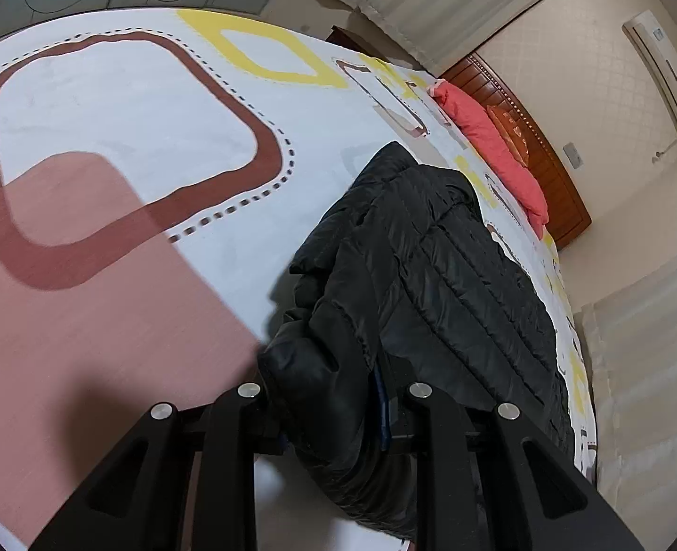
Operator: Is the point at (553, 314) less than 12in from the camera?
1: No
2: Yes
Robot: 1
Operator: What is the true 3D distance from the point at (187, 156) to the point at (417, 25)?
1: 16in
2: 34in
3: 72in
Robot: 3
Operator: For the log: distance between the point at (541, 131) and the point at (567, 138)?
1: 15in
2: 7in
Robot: 2
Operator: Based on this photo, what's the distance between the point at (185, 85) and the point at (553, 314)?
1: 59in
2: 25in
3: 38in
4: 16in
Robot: 3
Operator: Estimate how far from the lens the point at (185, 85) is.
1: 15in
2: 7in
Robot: 2
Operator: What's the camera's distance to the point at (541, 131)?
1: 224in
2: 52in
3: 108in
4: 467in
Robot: 2
